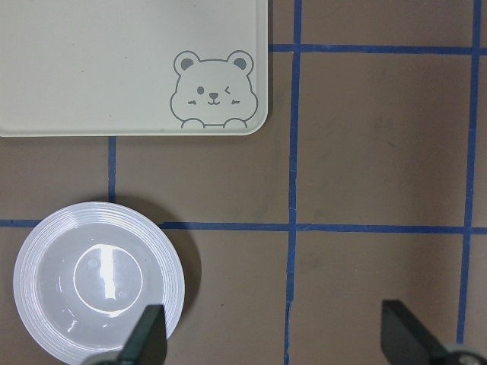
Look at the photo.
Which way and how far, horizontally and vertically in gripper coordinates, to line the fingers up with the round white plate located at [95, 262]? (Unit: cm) 21.4 cm left / 8.5 cm down
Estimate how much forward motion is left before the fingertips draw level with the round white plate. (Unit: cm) 30.8 cm
